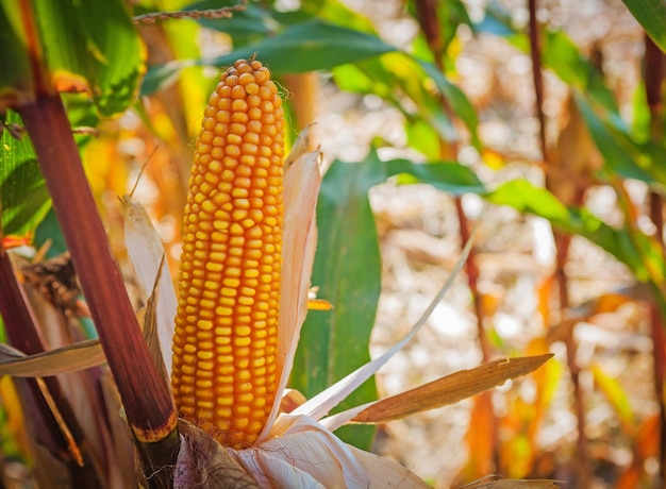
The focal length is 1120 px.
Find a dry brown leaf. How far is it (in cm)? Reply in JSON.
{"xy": [449, 389], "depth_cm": 52.9}
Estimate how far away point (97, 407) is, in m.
0.61
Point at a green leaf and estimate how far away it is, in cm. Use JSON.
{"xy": [343, 285], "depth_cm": 69.6}
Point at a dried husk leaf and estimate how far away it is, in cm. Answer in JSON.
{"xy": [296, 263], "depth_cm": 55.6}
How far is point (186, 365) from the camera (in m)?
0.52
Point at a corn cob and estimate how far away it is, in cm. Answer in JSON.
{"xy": [232, 260], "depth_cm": 51.0}
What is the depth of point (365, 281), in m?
0.69
